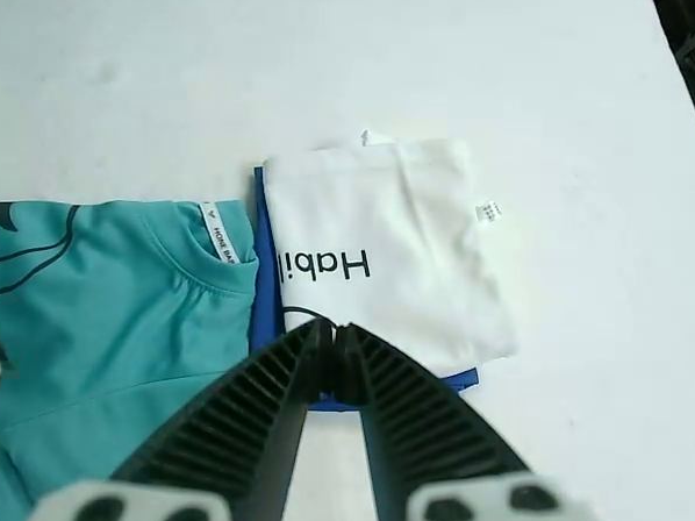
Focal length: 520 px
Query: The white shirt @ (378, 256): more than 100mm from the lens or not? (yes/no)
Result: yes
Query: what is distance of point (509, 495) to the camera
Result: about 75mm
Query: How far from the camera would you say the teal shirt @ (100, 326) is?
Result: about 298mm
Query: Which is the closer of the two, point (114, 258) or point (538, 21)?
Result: point (114, 258)
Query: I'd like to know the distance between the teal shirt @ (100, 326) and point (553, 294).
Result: about 309mm
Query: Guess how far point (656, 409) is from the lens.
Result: about 372mm
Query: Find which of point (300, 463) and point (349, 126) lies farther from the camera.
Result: point (349, 126)
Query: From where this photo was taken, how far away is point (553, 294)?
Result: about 392mm
